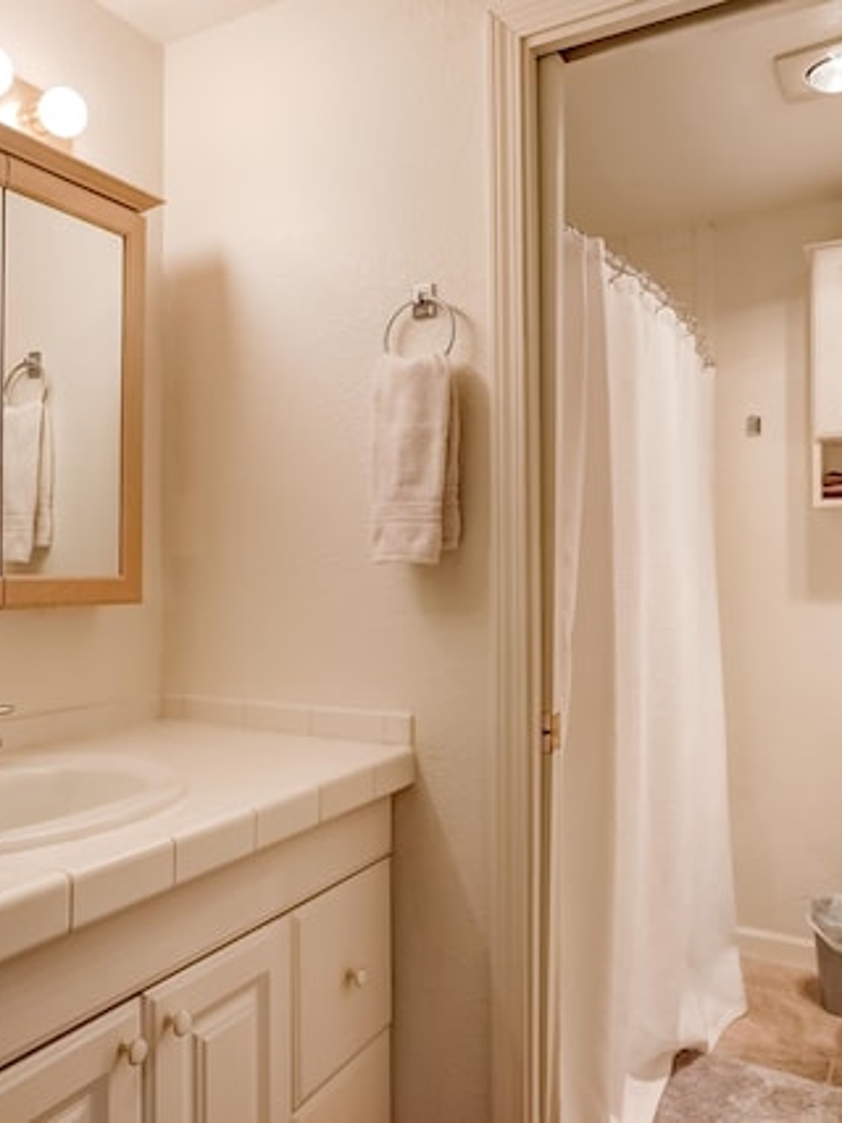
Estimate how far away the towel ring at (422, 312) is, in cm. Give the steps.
Opposite edges: (383, 327), (458, 327)
Real span ≈ 13.8 cm
Span in pixels = 458 − 383 = 75 px
Focal length ≈ 880 px
Distance = focal length × real span ÷ span in pixels = 880 × 13.8 ÷ 75 = 161.9 cm
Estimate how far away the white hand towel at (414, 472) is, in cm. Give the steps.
Opposite edges: (414, 356), (414, 563)
Real span ≈ 35.7 cm
Span in pixels = 563 − 356 = 207 px
Distance = focal length × real span ÷ span in pixels = 880 × 35.7 ÷ 207 = 151.8 cm
